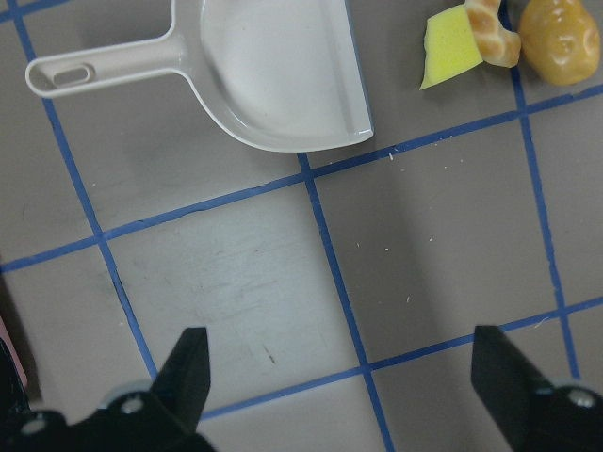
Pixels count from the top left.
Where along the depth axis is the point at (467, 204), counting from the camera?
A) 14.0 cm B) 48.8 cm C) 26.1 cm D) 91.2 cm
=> B) 48.8 cm
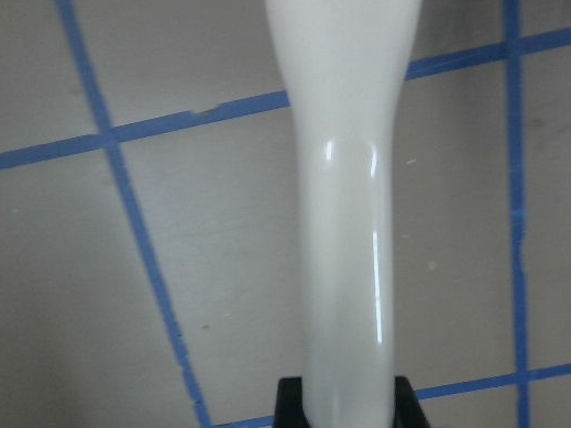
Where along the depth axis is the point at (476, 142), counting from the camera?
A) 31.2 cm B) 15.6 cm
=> A) 31.2 cm
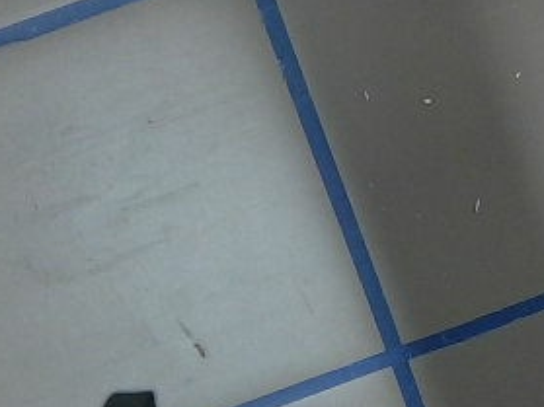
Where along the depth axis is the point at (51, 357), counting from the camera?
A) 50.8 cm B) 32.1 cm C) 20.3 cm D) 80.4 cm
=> A) 50.8 cm
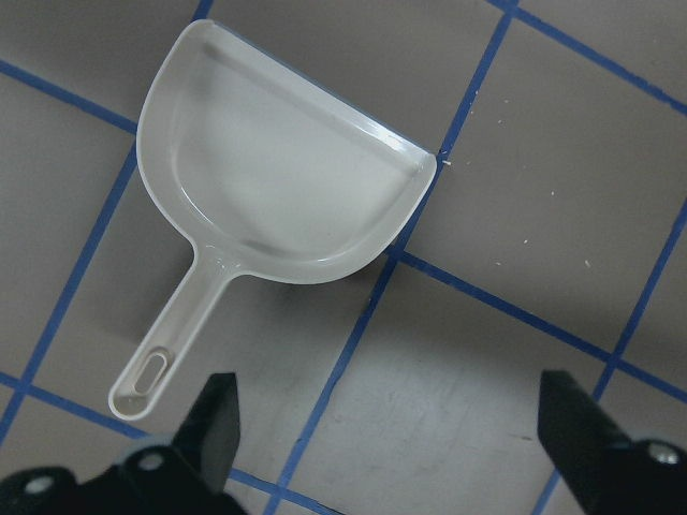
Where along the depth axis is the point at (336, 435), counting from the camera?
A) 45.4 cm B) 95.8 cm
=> A) 45.4 cm
